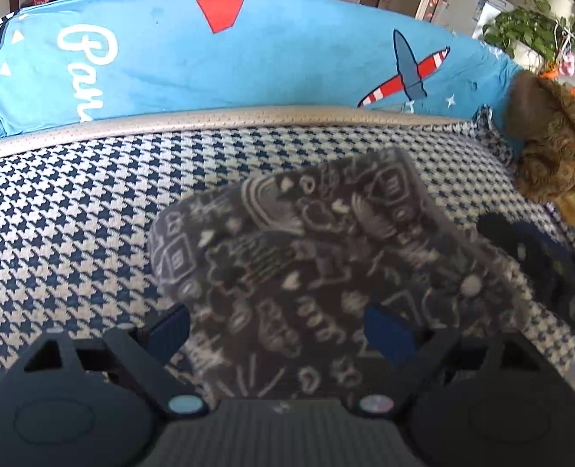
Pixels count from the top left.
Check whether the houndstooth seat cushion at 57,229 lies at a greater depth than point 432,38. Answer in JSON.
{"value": false}
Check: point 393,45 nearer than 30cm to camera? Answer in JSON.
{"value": false}
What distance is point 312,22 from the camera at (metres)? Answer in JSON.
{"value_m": 0.373}
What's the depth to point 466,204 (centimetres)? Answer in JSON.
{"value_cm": 38.6}
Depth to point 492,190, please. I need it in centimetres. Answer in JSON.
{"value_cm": 42.1}
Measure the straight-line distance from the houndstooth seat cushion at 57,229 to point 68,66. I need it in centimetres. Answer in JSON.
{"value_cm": 21.6}
